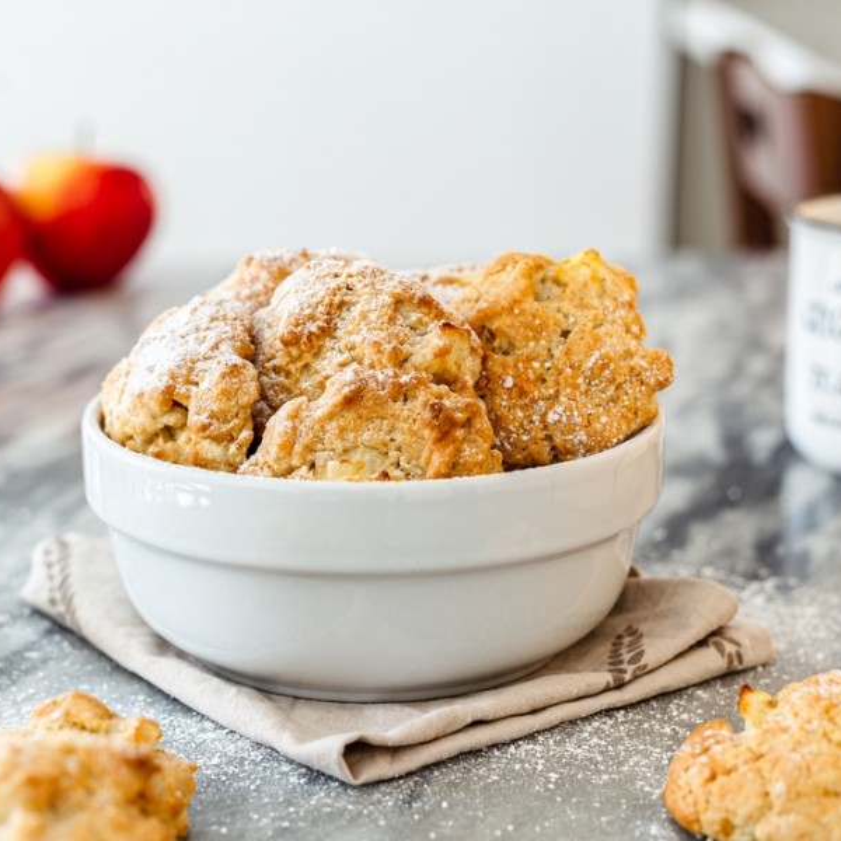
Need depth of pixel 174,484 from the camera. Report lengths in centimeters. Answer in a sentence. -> The camera sees pixel 174,484 at a depth of 55.9 centimetres.
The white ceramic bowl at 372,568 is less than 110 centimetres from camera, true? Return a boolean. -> true
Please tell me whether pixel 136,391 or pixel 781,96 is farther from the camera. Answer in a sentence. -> Comparing pixel 781,96 and pixel 136,391, the more distant object is pixel 781,96.
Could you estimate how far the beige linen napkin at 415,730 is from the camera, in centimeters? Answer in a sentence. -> The estimated depth of the beige linen napkin at 415,730 from the camera is 55.6 centimetres.
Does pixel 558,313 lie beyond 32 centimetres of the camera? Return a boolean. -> true
